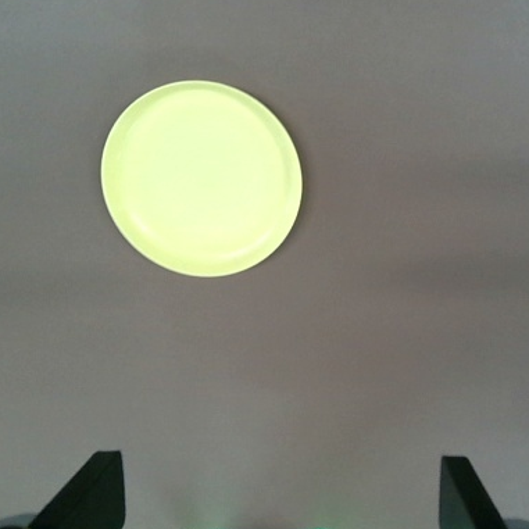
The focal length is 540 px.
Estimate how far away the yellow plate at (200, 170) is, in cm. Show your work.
True size ≈ 18.5 cm
Edge pixels: (102, 178), (300, 178)
Size in pixels = 300 − 102 = 198 px
Distance = focal length × true size ÷ size in pixels = 540 × 18.5 ÷ 198 = 50.5 cm
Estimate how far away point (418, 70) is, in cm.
48.6
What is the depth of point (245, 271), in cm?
55.3
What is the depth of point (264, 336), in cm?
58.2
